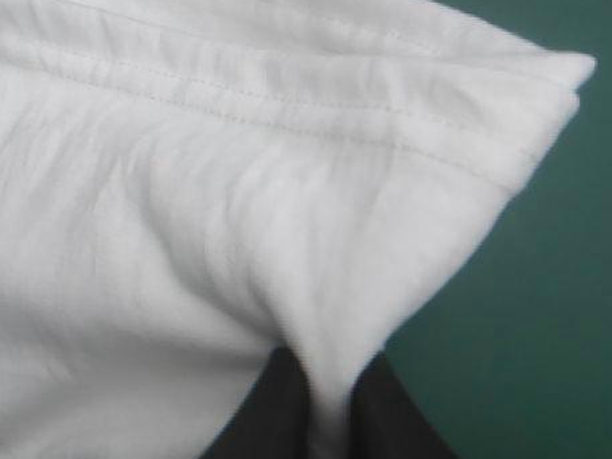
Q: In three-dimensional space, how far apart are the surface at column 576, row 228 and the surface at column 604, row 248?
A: 11 mm
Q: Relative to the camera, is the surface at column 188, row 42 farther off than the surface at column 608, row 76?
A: no
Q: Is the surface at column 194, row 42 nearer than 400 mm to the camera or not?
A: yes
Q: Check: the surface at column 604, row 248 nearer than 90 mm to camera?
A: no
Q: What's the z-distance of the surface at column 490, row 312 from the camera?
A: 220 mm
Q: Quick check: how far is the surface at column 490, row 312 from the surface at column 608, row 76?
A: 90 mm
